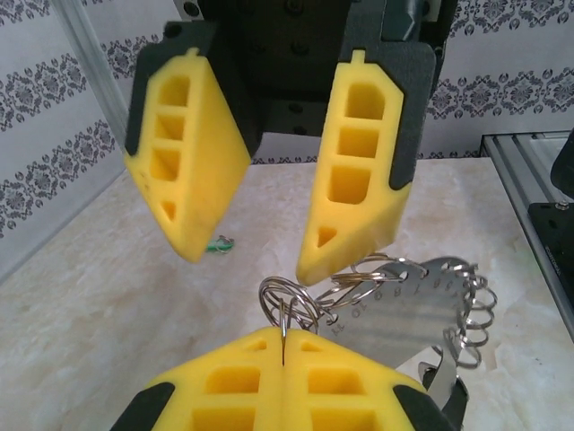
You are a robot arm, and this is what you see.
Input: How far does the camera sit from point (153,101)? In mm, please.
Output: 112
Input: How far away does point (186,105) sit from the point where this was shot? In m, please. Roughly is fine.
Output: 0.12
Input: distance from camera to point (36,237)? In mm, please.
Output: 606
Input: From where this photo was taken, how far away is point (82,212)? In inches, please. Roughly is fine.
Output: 26
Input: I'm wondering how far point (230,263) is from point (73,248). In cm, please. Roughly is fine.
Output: 28
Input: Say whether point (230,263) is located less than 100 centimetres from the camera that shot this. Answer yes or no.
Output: Yes
